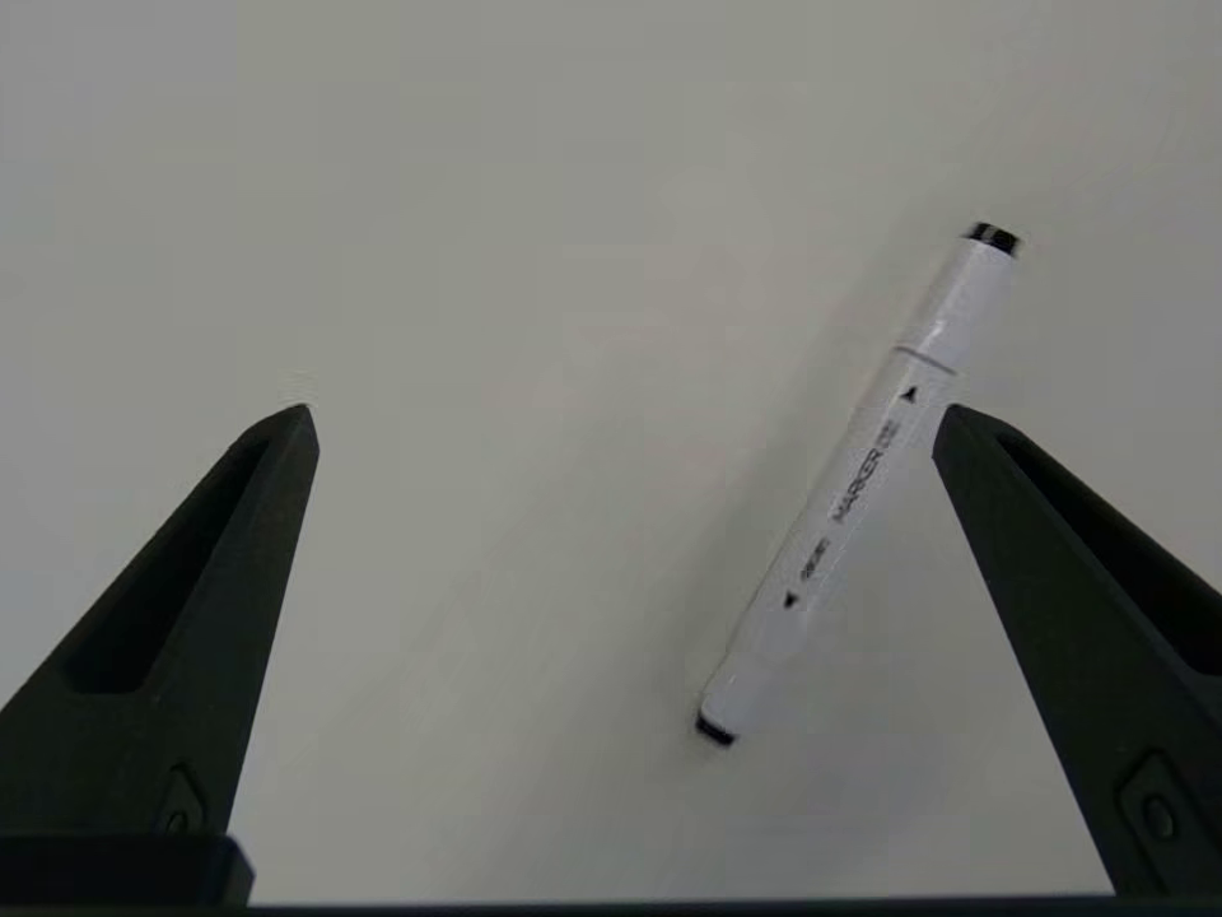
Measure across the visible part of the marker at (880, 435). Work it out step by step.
Real size ~ 15.7 cm
Endpoints: (707, 737), (1000, 229)
Size in pixels = sqrt((1000 - 707)**2 + (737 - 229)**2) = 586 px
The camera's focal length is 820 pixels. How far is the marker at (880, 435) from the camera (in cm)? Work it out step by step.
Distance = focal length * real size / size in pixels = 820 * 15.7 / 586 = 22.0 cm
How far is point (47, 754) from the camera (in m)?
0.07
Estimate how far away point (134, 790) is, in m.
0.07
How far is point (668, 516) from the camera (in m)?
0.24
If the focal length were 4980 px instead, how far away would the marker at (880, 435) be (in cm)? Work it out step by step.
Distance = focal length * real size / size in pixels = 4980 * 15.7 / 586 = 133.4 cm
